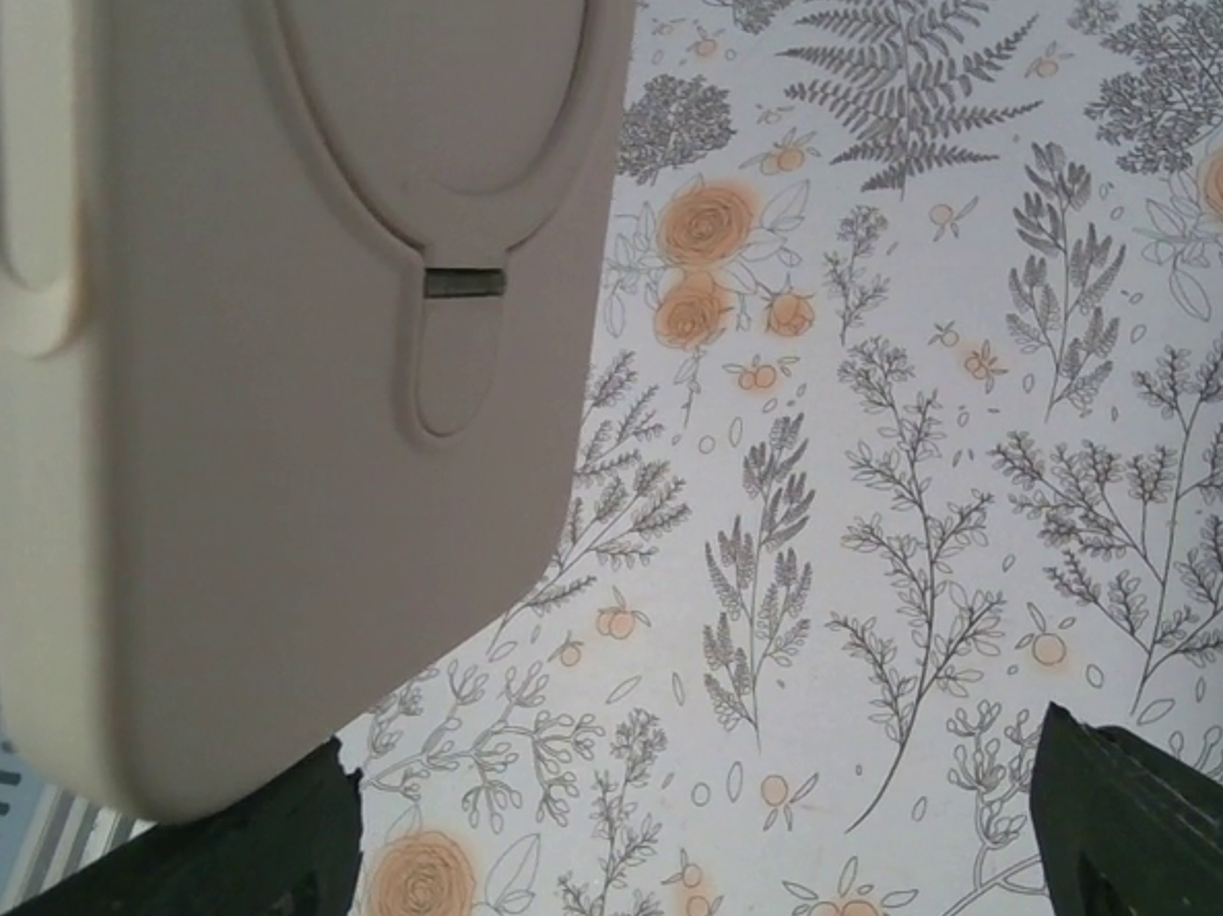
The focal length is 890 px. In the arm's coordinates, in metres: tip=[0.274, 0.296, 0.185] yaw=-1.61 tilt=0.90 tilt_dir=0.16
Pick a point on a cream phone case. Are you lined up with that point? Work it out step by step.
Cream phone case: at (291, 153)
Spot straight below the gripper: (868, 848)
Offset right in the image: about -0.014 m
Offset up in the image: about 0.036 m
Image right, in the arm's axes = (cos(yaw), sin(yaw)) = (cos(-1.61), sin(-1.61)) = (-0.039, -0.999)
Image up, in the arm's axes = (-sin(yaw), cos(yaw)) = (0.999, -0.039)
Move = offset right * image right + offset up * image up = -0.014 * (-0.039, -0.999) + 0.036 * (0.999, -0.039) = (0.037, 0.013) m
New position = tip + move = (0.274, 0.296) + (0.037, 0.013) = (0.311, 0.309) m
Length of the move = sqrt(0.037^2 + 0.013^2) = 0.039 m
Lined up (within 0.02 m)? 0.039 >= 0.02, so no
